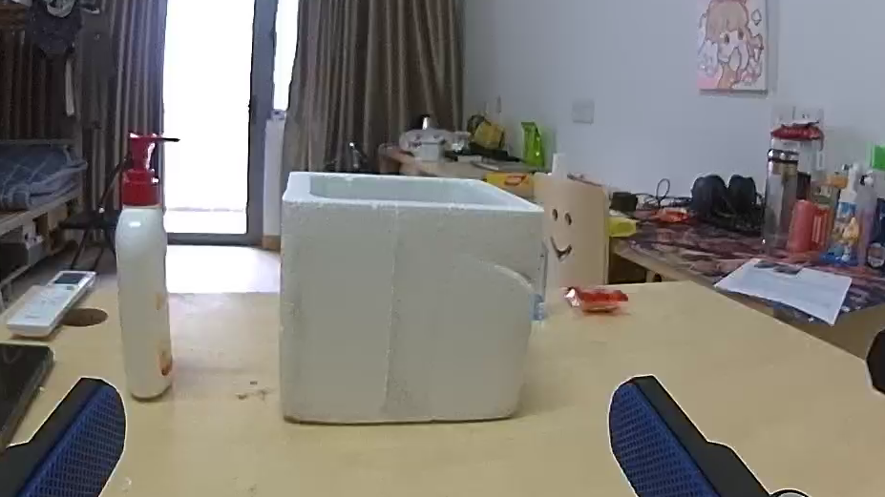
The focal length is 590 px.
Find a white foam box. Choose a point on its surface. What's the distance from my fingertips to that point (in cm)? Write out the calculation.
Where the fingertips would meet: pixel (364, 362), depth ≈ 13.1 cm
White foam box: pixel (402, 299), depth ≈ 39.1 cm
Ahead = object depth − fingertip depth = 39.1 − 13.1 = 26.0 cm
Right of the fingertips ≈ 2.5 cm
Down from the fingertips ≈ 2.5 cm
Distance = √(ahead² + right² + down²) = √(26.0² + 2.5² + 2.5²) = 26.2 cm
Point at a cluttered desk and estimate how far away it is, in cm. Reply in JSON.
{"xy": [790, 240], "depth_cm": 105.3}
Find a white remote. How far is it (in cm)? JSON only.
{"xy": [52, 299], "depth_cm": 56.0}
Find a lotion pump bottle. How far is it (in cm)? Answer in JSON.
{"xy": [143, 299], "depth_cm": 40.8}
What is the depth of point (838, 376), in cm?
44.9
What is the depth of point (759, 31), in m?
1.300
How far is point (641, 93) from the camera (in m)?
1.915
